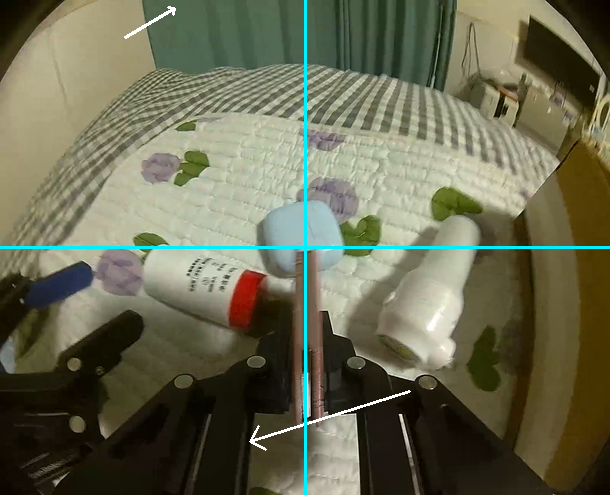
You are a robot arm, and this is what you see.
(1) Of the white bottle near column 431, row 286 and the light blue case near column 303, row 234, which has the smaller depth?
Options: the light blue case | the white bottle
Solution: the white bottle
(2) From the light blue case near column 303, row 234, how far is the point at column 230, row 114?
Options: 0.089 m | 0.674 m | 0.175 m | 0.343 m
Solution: 0.175 m
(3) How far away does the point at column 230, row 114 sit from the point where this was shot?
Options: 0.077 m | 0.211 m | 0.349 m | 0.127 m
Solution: 0.211 m
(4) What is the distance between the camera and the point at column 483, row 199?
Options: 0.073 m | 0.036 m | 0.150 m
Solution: 0.150 m
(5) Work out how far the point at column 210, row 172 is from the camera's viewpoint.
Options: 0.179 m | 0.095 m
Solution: 0.179 m
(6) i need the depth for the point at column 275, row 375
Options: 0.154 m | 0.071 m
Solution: 0.071 m
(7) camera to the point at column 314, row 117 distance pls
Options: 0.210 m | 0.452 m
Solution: 0.210 m
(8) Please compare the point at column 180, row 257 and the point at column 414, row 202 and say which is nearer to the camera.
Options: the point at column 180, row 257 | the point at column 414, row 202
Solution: the point at column 180, row 257
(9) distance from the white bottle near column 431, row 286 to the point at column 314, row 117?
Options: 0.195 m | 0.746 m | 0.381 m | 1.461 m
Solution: 0.195 m
